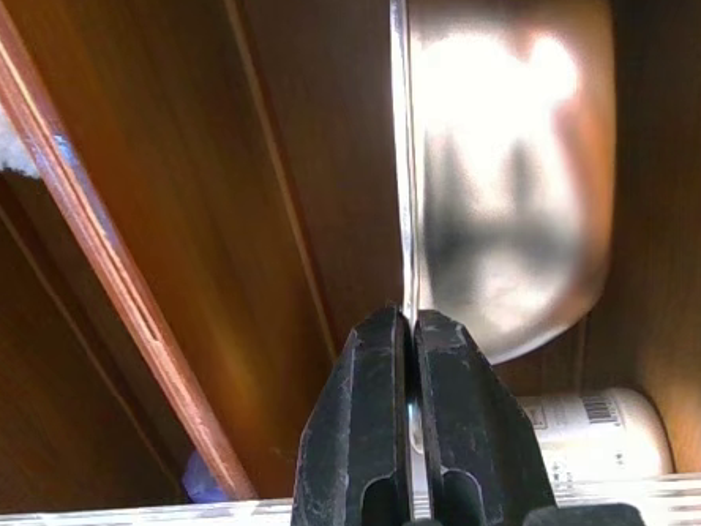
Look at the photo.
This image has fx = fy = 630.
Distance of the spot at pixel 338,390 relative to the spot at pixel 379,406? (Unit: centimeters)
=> They're about 0.7cm apart.
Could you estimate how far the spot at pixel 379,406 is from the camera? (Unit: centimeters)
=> Roughly 8.2cm from the viewpoint.
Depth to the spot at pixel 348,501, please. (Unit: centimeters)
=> Depth: 6.9cm.
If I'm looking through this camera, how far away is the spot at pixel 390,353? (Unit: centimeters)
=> Roughly 9.4cm from the viewpoint.
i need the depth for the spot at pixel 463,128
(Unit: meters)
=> I'd estimate 0.118m.
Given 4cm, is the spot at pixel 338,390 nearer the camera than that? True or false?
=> False.
